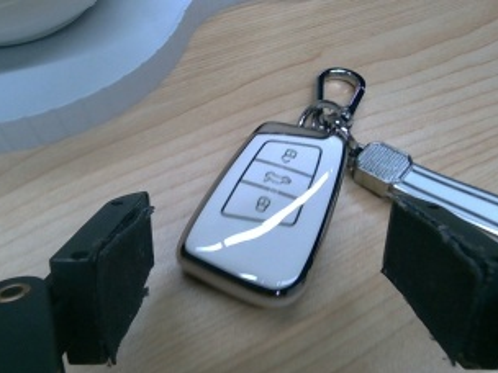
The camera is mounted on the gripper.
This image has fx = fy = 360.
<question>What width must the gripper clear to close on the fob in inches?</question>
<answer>1.5</answer>
